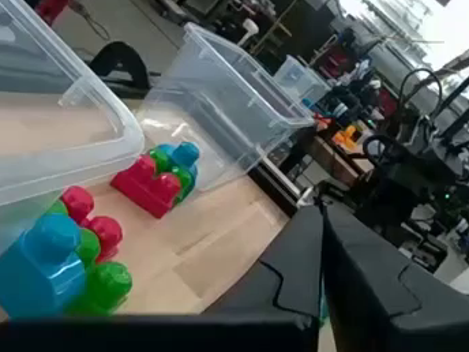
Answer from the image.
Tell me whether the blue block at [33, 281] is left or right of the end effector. Left, I think.
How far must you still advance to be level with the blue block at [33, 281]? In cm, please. I'd say 11 centimeters.
